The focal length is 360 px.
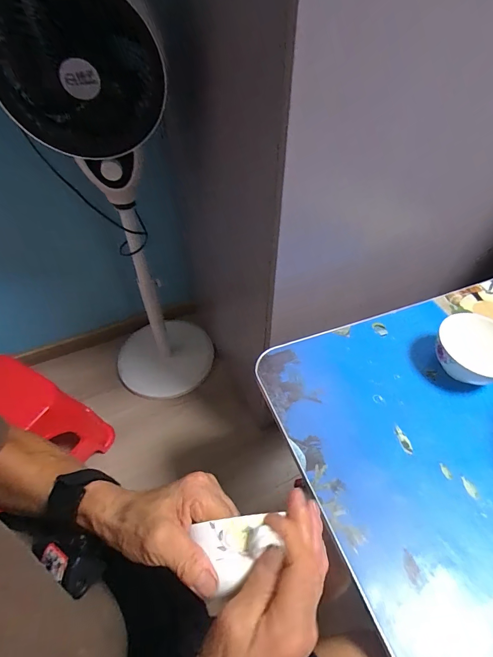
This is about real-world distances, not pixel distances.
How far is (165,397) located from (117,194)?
0.609 m

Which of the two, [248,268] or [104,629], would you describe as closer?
[104,629]

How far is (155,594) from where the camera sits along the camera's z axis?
1.574ft

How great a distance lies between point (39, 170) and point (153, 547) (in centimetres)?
61.3

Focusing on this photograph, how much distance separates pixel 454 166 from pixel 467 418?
1.375ft

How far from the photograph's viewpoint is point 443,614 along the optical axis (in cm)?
37.9

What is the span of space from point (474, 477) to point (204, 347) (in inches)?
32.56

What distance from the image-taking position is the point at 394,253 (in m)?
0.734

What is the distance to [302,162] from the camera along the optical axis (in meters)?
0.565

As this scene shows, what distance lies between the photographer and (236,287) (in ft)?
3.687

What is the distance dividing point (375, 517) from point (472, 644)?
0.138m

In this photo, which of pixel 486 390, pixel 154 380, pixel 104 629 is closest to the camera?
pixel 104 629

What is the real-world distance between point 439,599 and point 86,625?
35.5 cm

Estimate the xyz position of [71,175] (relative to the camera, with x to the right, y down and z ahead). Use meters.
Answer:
(-0.300, -0.264, 0.628)

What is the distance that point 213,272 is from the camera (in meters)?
1.069

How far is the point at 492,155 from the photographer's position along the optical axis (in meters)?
0.594

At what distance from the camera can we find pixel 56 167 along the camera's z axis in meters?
0.610

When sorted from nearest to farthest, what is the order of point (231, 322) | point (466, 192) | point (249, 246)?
point (466, 192)
point (249, 246)
point (231, 322)

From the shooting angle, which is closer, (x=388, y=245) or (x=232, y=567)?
(x=232, y=567)

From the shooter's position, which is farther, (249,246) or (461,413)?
(249,246)

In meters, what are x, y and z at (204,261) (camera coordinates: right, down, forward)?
(-0.119, -0.192, 1.028)

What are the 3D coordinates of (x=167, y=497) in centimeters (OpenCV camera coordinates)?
(-6.3, 13.7, 29.7)

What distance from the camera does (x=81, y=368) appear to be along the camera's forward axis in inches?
43.67
